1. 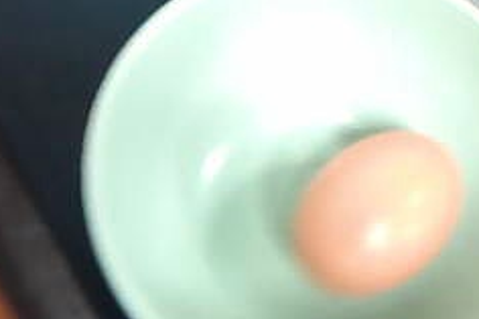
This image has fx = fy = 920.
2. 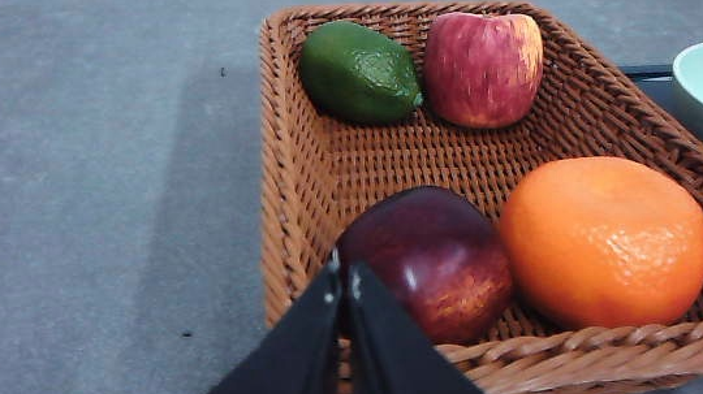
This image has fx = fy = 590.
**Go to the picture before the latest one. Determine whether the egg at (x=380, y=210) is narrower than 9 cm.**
Yep

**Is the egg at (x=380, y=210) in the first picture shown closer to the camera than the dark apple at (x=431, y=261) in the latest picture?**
Nope

